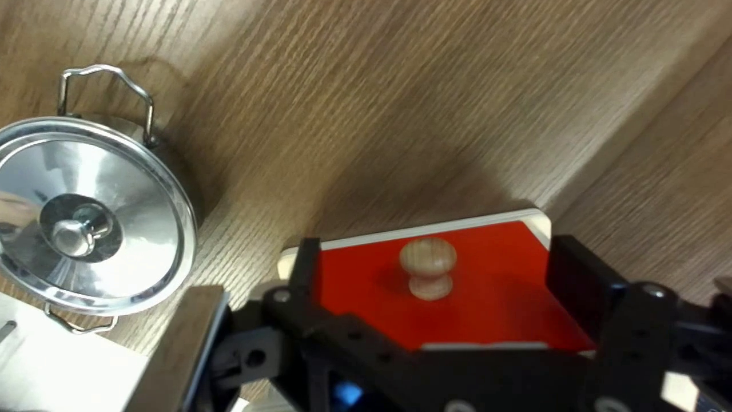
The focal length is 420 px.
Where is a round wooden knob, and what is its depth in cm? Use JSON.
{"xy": [428, 256], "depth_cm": 17.9}
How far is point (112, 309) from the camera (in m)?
0.209
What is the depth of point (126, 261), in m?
0.199
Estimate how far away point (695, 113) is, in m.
0.203
